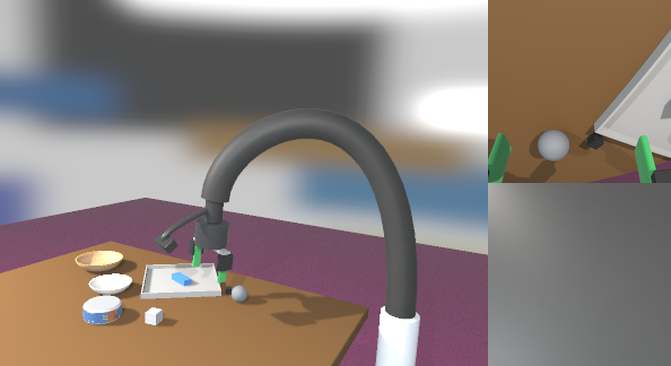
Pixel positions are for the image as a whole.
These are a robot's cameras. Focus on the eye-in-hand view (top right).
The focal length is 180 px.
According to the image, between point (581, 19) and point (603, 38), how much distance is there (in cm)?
2.9

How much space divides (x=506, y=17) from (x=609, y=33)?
0.10 metres

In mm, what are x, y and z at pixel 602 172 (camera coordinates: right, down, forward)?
(44, 154, 318)

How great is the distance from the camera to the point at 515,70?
191mm

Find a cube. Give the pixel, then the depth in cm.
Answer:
(595, 140), 23.6 cm

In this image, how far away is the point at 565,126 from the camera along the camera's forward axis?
0.24 metres

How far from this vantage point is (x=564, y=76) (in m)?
0.20

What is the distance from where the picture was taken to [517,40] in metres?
0.17

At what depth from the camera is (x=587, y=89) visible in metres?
0.21

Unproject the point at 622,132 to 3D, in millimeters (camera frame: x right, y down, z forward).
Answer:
(62, 58, 248)

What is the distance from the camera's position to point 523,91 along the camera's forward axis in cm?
20.7

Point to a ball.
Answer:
(553,144)

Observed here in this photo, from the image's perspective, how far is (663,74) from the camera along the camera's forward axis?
0.20m

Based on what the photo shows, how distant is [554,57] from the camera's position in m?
0.18
